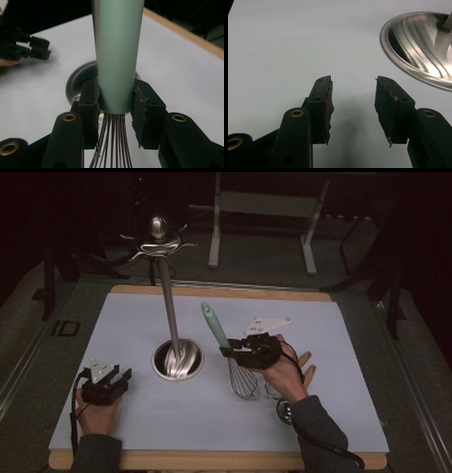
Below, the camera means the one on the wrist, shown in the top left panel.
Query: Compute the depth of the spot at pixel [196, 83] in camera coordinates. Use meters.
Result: 0.317 m.
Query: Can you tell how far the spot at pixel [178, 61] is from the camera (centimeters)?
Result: 35.6 cm.
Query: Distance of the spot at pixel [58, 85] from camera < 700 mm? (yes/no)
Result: Yes.
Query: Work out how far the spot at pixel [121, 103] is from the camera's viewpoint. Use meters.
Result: 0.096 m.
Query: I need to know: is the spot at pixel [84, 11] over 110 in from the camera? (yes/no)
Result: No.
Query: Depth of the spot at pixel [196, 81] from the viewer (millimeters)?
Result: 319 mm.
